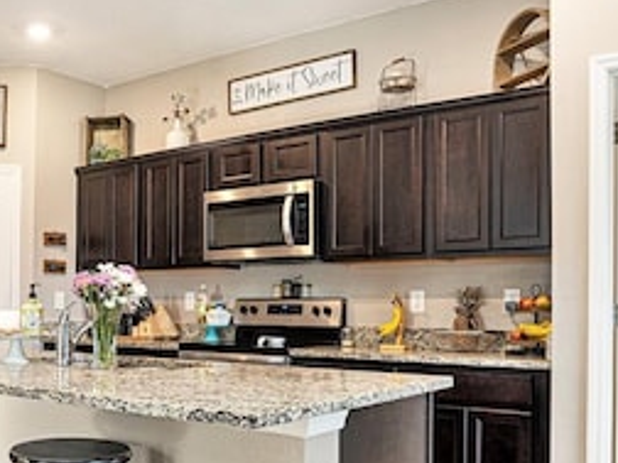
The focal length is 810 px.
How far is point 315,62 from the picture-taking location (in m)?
5.22

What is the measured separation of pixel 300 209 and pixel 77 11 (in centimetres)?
172

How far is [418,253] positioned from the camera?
4380 millimetres

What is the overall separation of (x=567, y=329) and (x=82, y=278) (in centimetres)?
201

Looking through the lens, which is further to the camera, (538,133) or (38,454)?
(538,133)

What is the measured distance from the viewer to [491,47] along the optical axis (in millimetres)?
4634

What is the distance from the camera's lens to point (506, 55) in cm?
451

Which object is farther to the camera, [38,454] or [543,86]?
[543,86]

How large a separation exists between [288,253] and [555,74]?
167cm

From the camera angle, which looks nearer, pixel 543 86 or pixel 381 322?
pixel 543 86

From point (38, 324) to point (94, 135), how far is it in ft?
10.3

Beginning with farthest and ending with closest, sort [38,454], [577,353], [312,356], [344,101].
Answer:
[344,101] → [312,356] → [577,353] → [38,454]

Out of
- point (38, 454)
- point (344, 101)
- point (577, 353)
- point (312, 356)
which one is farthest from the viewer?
point (344, 101)

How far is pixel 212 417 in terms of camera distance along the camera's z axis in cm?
171

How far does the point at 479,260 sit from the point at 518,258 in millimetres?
195

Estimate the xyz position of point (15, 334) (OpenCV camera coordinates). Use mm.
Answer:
(-1088, 381, 2855)

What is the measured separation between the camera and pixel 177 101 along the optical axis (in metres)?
5.73

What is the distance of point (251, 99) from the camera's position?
545cm

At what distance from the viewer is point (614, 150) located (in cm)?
362

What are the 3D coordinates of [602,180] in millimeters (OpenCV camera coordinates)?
(1113, -188, 3570)

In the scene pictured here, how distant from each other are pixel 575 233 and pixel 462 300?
1.02 metres

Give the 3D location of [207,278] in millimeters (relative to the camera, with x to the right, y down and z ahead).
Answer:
(-714, 324, 5579)

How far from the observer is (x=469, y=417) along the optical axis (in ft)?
12.3
